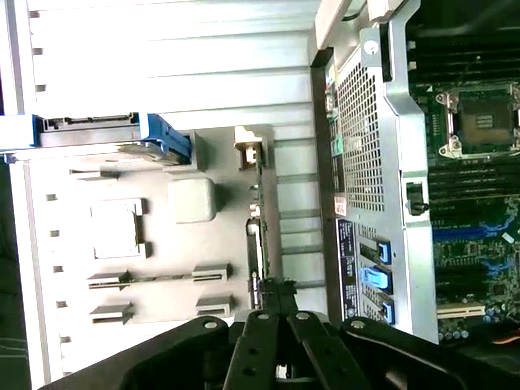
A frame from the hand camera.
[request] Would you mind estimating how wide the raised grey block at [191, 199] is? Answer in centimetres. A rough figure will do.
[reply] 3
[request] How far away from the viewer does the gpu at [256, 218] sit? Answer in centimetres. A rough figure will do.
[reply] 28
